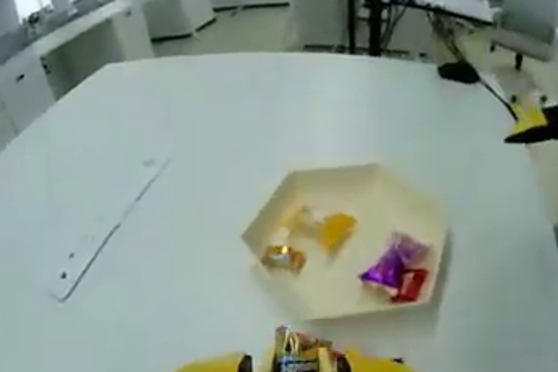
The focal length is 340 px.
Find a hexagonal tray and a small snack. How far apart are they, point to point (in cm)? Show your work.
Hexagonal tray: pixel (326, 289), depth ≈ 33.1 cm
Small snack: pixel (281, 256), depth ≈ 34.8 cm
Gap in the image plane ≈ 5.4 cm
Depth gap = 34.8 - 33.1 = 1.7 cm
Distance = √(gap in the image plane² + depth gap²) = √(5.4² + 1.7²) = 5.7 cm
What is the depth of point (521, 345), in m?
0.26
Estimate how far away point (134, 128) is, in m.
0.62
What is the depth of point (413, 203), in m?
0.38
